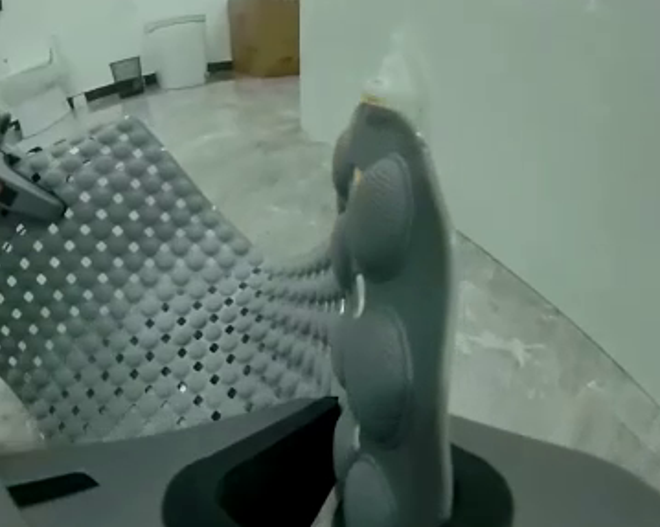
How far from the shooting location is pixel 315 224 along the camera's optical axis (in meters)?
0.489

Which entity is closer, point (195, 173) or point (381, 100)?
point (381, 100)

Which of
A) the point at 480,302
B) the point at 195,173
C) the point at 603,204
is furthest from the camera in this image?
the point at 195,173

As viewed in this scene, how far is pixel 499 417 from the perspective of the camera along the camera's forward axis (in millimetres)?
252

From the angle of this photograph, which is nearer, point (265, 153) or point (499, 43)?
point (499, 43)

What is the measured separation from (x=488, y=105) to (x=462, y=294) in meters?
0.291

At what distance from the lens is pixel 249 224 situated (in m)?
0.484

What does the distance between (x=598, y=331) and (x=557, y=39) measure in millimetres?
408

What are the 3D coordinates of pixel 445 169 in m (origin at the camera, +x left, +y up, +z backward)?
(-0.209, 0.170, -0.463)

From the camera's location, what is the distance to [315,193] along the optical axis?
567 mm

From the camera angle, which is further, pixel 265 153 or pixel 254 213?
pixel 265 153

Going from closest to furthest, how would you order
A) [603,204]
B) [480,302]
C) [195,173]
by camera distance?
[603,204], [480,302], [195,173]

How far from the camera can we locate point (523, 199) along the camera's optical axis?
356mm

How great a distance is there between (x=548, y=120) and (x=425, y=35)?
26.0cm

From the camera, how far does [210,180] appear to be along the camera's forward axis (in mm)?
602

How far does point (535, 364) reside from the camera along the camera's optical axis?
29.6cm

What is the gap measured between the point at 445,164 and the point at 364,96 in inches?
7.79

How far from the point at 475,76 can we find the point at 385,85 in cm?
15.3

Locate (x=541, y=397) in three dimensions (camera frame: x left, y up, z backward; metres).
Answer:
(-0.252, -0.164, -0.264)

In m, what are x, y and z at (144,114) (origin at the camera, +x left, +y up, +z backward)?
(0.935, 0.733, -1.149)

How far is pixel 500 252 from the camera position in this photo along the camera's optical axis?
16.60 inches

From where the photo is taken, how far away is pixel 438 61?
0.381 metres

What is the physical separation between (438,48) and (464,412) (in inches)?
21.01
